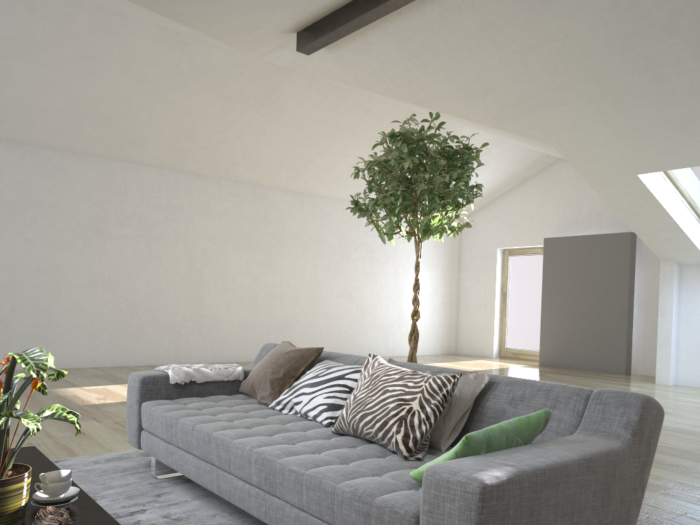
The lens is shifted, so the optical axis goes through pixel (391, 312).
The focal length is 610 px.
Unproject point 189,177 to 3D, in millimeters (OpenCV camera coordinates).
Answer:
(-2930, -1955, 8756)

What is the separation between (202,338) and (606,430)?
780 centimetres

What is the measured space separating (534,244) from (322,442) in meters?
9.48

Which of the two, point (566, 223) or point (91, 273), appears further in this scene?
point (566, 223)

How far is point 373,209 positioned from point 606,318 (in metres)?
7.09

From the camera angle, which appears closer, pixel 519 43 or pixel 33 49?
pixel 519 43

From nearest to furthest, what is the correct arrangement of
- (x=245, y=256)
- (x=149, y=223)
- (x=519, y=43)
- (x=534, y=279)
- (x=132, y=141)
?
(x=519, y=43)
(x=132, y=141)
(x=149, y=223)
(x=245, y=256)
(x=534, y=279)

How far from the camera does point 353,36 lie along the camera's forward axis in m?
5.95

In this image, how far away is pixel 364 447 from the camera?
2.33m

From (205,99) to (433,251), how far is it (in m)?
5.82

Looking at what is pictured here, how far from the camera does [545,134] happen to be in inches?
255

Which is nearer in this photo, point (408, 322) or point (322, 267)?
point (322, 267)

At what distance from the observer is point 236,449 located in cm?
235

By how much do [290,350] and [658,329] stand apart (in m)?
6.65

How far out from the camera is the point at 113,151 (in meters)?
7.91

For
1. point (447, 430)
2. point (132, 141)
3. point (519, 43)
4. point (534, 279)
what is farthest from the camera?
point (534, 279)

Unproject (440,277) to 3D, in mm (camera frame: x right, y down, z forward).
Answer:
(980, -719, 12237)

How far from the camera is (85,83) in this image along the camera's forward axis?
6650 mm

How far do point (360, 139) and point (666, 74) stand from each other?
4692 millimetres

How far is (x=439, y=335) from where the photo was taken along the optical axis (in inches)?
483

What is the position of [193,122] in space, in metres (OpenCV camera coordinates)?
(-2.52, -2.41, 7.69)

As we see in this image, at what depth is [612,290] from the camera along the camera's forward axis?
9684 millimetres

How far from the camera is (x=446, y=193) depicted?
3.15 m
